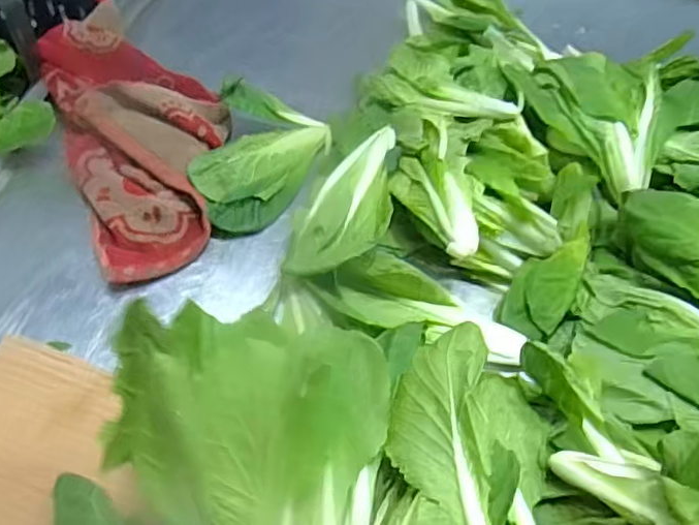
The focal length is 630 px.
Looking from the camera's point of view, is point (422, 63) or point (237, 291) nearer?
point (237, 291)

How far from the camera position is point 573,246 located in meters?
0.557

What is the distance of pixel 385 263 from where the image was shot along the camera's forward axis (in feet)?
1.828

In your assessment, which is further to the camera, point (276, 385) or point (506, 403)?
point (506, 403)

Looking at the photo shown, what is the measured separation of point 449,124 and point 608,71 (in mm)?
170

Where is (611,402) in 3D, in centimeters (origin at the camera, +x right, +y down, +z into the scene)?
(19.6, 10.5, 47.7)

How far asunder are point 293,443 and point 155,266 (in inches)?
10.77

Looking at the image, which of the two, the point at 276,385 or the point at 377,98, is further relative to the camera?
the point at 377,98

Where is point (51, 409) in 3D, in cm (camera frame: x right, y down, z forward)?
(-22.1, 10.9, 46.0)

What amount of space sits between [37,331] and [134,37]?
348 mm

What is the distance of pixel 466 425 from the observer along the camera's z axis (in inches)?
16.22

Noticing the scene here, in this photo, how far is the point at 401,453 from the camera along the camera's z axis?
41.5 centimetres

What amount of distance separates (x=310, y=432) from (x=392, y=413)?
0.120 metres

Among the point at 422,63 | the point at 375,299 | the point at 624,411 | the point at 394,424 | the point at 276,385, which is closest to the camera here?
the point at 276,385

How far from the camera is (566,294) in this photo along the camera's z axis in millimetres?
529

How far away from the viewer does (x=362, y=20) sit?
788 mm

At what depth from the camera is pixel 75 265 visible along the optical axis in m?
0.536

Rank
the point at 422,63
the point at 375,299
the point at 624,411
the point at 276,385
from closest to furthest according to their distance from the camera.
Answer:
1. the point at 276,385
2. the point at 624,411
3. the point at 375,299
4. the point at 422,63

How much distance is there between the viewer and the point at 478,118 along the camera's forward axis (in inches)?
23.11

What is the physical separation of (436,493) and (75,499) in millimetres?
241

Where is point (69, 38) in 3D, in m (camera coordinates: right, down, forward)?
(-0.287, -0.229, 0.637)

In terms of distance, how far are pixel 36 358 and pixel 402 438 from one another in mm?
281

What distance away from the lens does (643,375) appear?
48.0cm
